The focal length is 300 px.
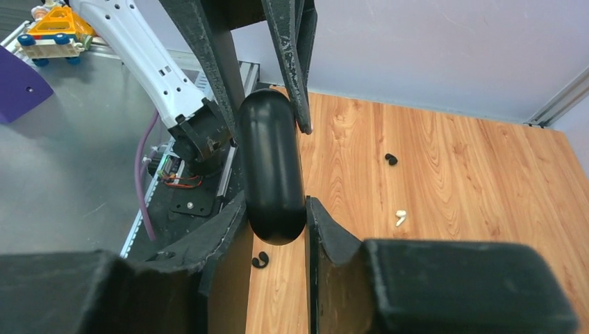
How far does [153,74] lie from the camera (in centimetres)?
39.8

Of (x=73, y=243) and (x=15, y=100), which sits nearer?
(x=73, y=243)

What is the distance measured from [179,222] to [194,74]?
0.365 m

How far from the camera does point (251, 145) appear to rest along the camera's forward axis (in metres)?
0.115

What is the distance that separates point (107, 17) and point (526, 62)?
783 mm

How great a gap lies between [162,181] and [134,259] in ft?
0.460

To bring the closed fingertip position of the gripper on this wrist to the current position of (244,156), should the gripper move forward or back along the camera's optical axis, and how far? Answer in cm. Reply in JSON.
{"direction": "back", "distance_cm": 3.2}

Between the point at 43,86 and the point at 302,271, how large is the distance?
620mm

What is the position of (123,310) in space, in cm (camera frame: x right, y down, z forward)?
(-2.1, 1.8, 3.7)

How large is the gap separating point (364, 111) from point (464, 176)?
24.5 cm

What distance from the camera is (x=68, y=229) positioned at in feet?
1.536

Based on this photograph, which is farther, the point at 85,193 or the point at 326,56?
the point at 326,56

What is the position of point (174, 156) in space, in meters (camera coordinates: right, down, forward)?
(-0.220, -0.017, 0.561)

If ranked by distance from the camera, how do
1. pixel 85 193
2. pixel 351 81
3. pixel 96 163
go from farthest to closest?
pixel 351 81 > pixel 96 163 > pixel 85 193

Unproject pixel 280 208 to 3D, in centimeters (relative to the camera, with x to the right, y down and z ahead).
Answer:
(-0.4, 1.6, 11.3)

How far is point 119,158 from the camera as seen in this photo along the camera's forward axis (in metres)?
0.549

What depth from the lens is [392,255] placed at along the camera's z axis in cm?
3.4

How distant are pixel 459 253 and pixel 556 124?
3.073 feet

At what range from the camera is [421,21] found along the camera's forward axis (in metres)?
0.593

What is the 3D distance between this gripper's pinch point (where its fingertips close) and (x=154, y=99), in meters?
0.346

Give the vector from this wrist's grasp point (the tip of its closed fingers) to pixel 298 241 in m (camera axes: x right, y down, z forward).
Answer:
(0.017, 0.107, 0.346)

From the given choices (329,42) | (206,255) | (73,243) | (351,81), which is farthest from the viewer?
(351,81)

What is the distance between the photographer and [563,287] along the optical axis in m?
0.492

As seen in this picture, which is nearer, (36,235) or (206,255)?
(206,255)

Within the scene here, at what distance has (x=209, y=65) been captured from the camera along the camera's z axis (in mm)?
124

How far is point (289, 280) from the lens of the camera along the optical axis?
18.08 inches

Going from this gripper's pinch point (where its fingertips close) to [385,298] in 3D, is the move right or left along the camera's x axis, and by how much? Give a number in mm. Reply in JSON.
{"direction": "right", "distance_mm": 16}
